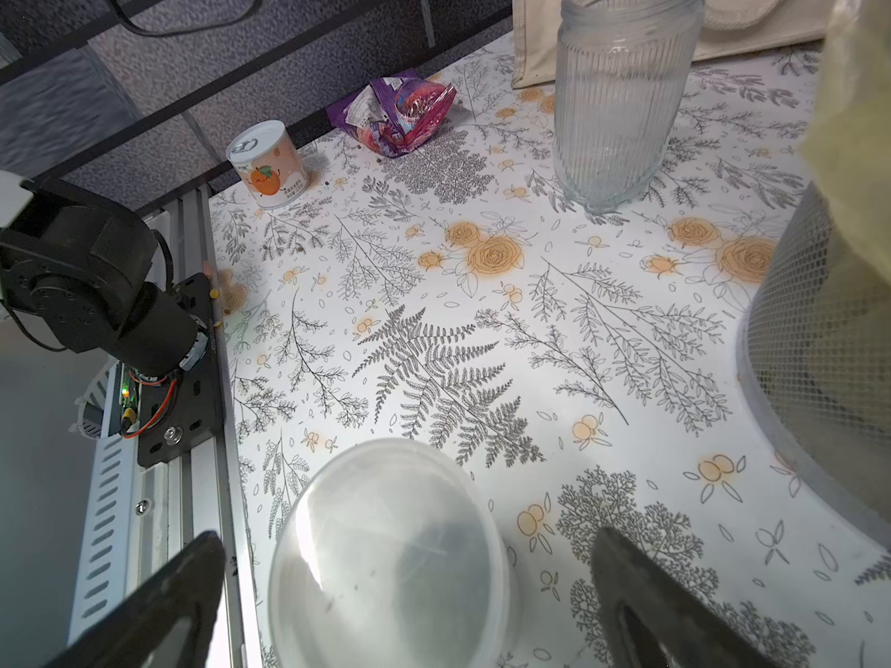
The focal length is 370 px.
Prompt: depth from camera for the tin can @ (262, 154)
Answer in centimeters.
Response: 41.1 centimeters

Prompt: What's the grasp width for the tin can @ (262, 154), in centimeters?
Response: 6.9 centimeters

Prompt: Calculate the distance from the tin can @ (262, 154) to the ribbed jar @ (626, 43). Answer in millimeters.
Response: 345 millimeters

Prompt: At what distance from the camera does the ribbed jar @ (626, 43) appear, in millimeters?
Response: 220 millimeters

